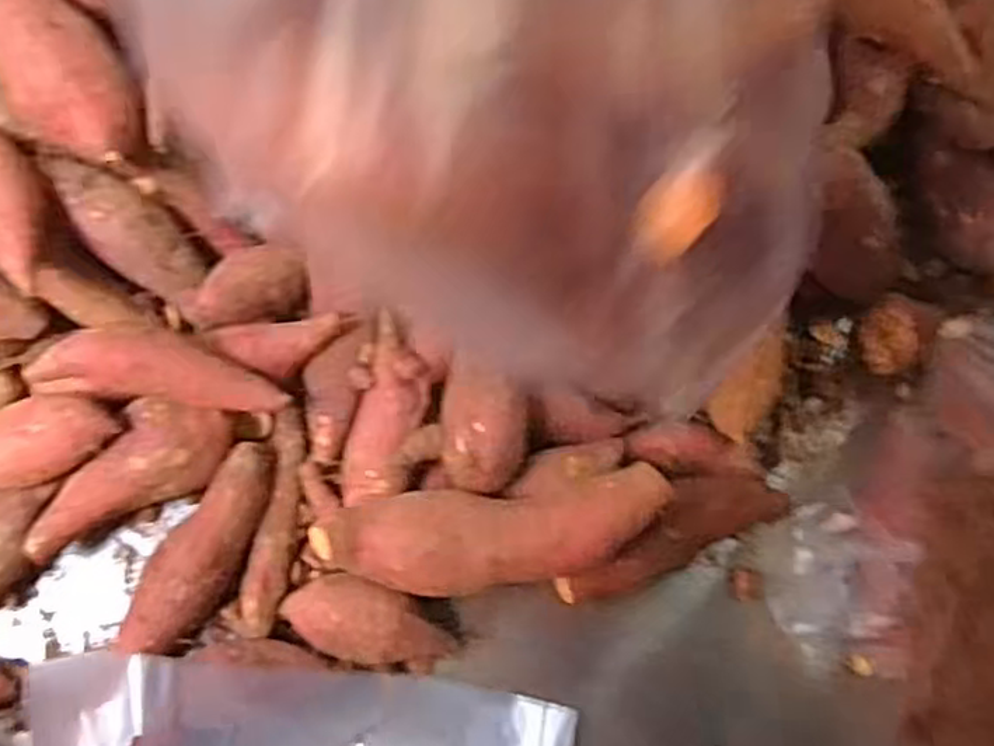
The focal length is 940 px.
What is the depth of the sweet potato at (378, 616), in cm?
61.1
